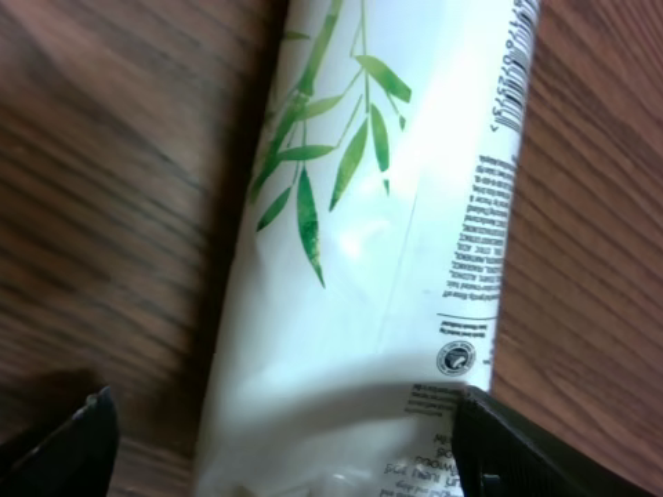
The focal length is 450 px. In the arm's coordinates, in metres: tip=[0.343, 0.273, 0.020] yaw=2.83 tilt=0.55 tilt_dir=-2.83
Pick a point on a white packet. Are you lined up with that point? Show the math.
White packet: at (359, 323)
Where the gripper would land: (282, 410)
Error right in the picture ≈ 0.011 m
Error up in the picture ≈ 0.021 m
Picture right, in the arm's axes = (cos(yaw), sin(yaw)) = (cos(2.83), sin(2.83)) = (-0.952, 0.307)
Picture up, in the arm's axes = (-sin(yaw), cos(yaw)) = (-0.307, -0.952)
Move = error right · picture right + error up · picture up = 0.011 · (-0.952, 0.307) + 0.021 · (-0.307, -0.952) = (-0.017, -0.017) m
Target = tip + move = (0.343, 0.273) + (-0.017, -0.017) = (0.326, 0.256) m
Length of the move = √((-0.017)² + (-0.017)²) = 0.024 m
Lined up (within 0.02 m)? 0.024 ≥ 0.02, so no
